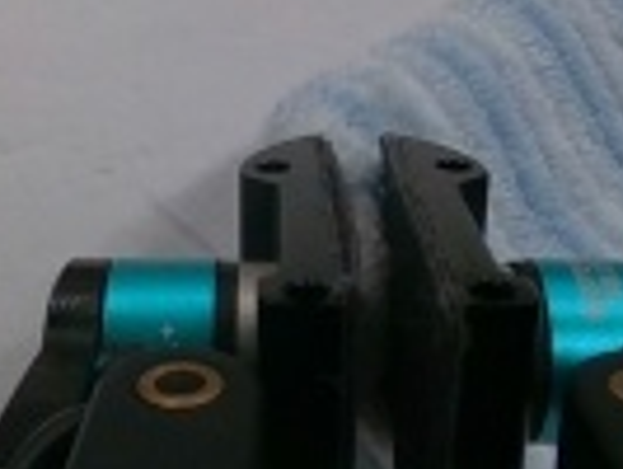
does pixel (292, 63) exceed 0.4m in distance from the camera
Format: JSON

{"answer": false}

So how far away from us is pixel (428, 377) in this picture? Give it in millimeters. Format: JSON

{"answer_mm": 83}

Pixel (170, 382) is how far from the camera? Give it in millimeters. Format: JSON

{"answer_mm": 70}

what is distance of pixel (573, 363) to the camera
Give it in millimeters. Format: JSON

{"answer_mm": 80}

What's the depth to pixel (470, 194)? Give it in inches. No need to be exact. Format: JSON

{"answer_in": 4}

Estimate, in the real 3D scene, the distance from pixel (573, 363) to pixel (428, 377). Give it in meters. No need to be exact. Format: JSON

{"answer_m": 0.01}

